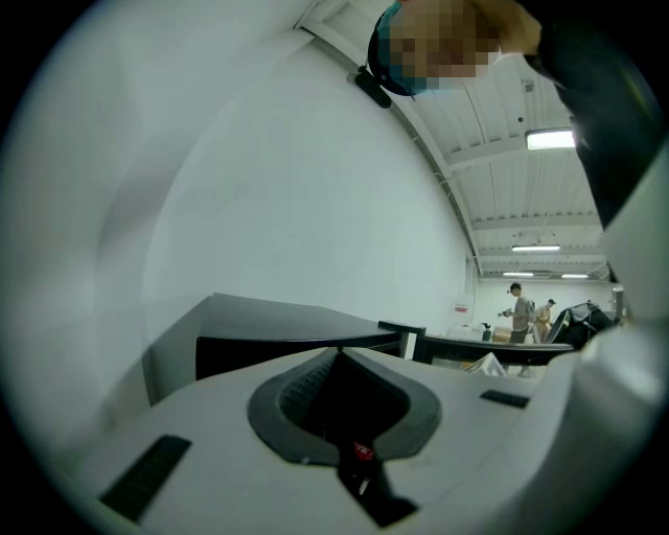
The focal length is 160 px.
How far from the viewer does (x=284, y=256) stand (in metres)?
0.504

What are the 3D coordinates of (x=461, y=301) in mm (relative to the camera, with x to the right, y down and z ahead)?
(1961, 542, 2052)

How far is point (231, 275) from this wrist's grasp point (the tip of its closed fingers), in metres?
0.415

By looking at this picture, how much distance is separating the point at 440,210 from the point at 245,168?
7.000ft

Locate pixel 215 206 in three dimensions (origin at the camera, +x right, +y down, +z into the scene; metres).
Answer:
(-0.329, -0.167, 0.357)

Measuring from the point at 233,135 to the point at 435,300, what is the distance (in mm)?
1987

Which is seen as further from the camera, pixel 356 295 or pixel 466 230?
pixel 466 230

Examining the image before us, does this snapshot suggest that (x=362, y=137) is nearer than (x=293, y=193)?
No

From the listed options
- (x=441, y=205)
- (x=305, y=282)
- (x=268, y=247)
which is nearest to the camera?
(x=268, y=247)

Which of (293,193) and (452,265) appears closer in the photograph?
(293,193)

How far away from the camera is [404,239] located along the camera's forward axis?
1058mm

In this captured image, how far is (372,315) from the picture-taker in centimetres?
83.2

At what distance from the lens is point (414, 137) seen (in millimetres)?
1350

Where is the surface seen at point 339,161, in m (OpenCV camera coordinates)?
(0.016, -0.495, 0.658)

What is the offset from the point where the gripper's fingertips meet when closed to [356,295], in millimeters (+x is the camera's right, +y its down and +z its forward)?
(94, 83, 635)

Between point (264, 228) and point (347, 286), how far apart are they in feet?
1.381

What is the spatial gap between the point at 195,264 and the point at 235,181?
263 millimetres

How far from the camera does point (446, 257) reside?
1.805 metres

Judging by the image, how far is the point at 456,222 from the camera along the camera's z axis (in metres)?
2.343

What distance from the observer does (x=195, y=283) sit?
331 mm

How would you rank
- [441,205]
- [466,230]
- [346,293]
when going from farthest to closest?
[466,230], [441,205], [346,293]

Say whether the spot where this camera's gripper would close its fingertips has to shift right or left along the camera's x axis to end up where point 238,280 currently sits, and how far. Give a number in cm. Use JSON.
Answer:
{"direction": "left", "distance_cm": 28.5}

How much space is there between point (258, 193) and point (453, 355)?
65.9 cm

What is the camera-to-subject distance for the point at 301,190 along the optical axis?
1.769ft

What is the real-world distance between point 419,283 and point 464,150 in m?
1.872

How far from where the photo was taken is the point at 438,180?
1823mm

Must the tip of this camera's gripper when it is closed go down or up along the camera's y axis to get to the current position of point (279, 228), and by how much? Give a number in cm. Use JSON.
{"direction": "up", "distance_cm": 17.9}
